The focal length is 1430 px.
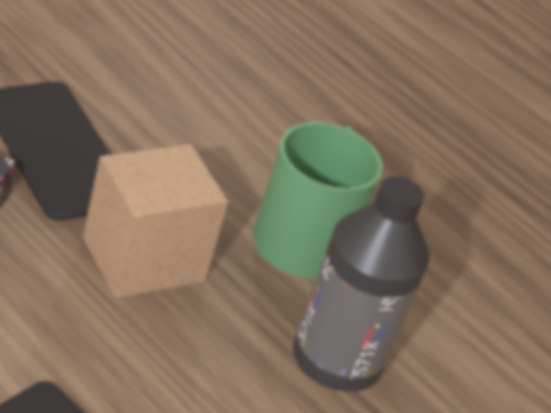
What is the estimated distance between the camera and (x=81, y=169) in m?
1.103

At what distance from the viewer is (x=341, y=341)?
0.975 meters

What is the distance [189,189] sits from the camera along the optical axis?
1003 millimetres

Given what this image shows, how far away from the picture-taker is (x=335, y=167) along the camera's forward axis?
1108 millimetres

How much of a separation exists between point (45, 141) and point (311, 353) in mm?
284

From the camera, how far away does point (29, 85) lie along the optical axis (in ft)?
3.827

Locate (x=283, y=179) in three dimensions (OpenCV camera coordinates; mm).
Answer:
(6, -20, 1046)

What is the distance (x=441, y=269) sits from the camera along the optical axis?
1130 mm

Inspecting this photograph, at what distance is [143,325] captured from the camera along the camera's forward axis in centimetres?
100.7

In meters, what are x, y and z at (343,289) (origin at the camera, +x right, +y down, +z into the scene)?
(0.045, 0.055, 0.951)

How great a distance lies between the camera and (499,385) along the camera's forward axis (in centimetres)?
104.8

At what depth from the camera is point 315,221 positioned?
41.27 inches

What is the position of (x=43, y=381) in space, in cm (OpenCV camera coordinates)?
(-15.2, 11.5, 93.6)
